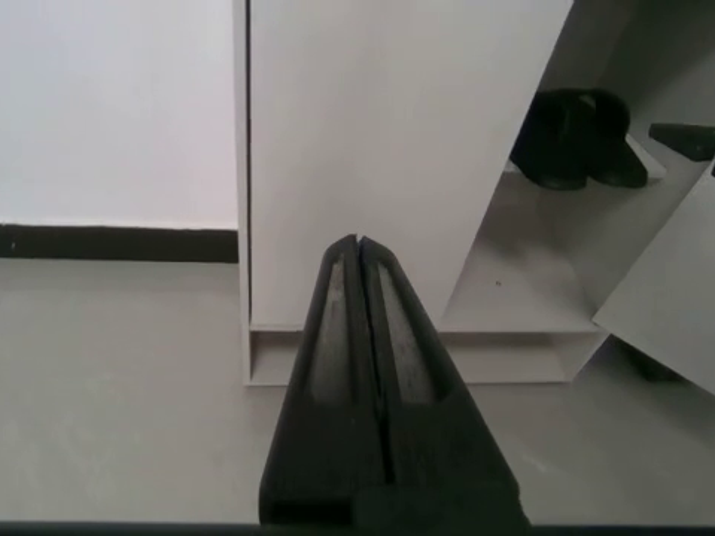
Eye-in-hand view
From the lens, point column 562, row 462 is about 22.9 inches away.
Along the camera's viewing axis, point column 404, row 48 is 12.4 inches out.
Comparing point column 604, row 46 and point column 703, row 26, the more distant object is point column 604, row 46.
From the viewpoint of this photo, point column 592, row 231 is 22.9 inches away.
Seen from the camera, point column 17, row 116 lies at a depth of 20.3 inches.
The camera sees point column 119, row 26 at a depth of 18.8 inches.
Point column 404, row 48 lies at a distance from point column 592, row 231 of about 14.6 inches.
